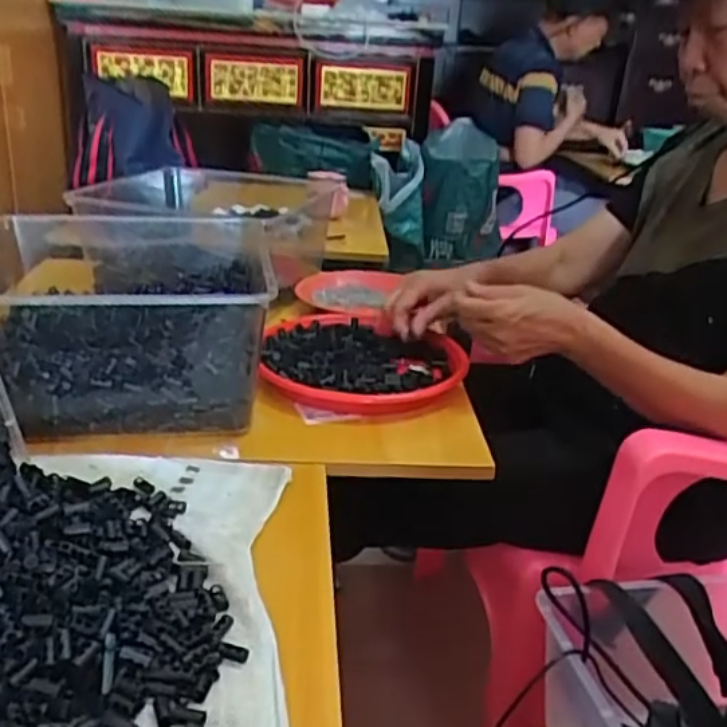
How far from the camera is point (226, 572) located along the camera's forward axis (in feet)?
1.72

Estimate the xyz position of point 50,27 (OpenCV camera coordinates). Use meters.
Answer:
(-0.724, -0.777, 1.760)

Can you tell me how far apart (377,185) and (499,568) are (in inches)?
46.72

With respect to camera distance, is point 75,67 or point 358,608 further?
point 75,67

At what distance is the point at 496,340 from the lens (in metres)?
0.76

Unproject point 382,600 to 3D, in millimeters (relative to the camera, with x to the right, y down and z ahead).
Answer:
(31, 375, 1206)

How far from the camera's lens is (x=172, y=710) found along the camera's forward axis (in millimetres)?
418

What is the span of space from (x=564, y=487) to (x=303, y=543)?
420 millimetres

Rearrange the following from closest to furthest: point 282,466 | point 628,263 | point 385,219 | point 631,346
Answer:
1. point 282,466
2. point 631,346
3. point 628,263
4. point 385,219

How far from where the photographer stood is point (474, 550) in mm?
903

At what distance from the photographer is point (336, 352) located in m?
0.87

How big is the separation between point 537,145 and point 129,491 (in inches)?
80.68

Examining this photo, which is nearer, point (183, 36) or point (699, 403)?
point (699, 403)

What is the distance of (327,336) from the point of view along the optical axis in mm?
916

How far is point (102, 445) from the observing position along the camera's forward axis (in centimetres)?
67.5

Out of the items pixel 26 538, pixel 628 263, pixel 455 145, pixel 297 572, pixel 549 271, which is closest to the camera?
pixel 26 538

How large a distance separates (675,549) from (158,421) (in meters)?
0.58

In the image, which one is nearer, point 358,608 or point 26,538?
point 26,538

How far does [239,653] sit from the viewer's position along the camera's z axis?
1.504 feet

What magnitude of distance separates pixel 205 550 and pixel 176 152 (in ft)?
3.06

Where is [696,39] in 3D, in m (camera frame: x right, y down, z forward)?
(0.348, -0.338, 0.794)

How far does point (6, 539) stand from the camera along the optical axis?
0.47m

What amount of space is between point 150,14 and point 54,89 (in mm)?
429
